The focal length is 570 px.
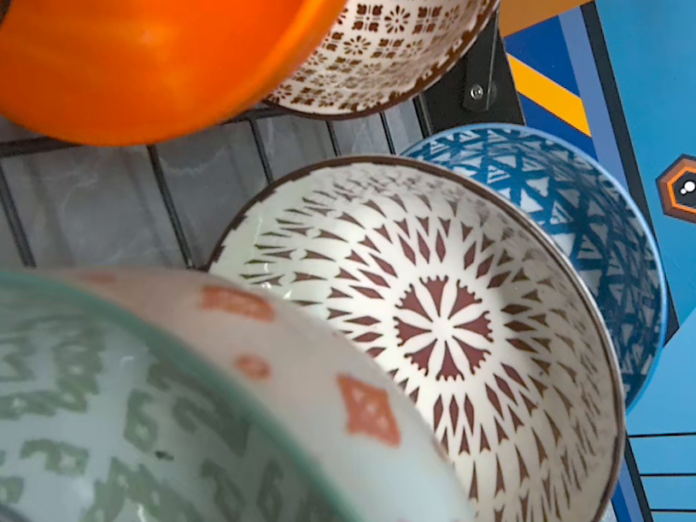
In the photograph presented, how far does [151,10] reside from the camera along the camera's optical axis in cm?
15.1

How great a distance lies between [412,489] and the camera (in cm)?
6.4

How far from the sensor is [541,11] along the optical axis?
0.372 m

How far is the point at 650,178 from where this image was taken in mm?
371

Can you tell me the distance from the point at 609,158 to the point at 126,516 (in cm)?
36.2

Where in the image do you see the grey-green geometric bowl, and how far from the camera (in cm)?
(116, 493), 13.1 cm

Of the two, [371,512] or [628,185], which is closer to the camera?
[371,512]

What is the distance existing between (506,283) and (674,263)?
0.292 m

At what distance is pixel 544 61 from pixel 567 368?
30.0 cm

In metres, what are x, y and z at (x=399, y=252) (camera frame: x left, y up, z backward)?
(-0.017, 0.003, -0.180)

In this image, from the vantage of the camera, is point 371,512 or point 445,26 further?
point 445,26

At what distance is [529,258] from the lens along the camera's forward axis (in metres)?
0.142

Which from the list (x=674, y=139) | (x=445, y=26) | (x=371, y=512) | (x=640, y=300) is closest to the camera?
(x=371, y=512)

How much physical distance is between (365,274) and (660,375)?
13.62 inches

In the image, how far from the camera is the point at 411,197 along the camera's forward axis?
15.8 centimetres

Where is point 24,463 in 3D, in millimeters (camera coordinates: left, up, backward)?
(61, -36, -127)

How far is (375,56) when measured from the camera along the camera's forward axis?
18.3 cm

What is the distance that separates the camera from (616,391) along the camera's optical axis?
11.9 cm
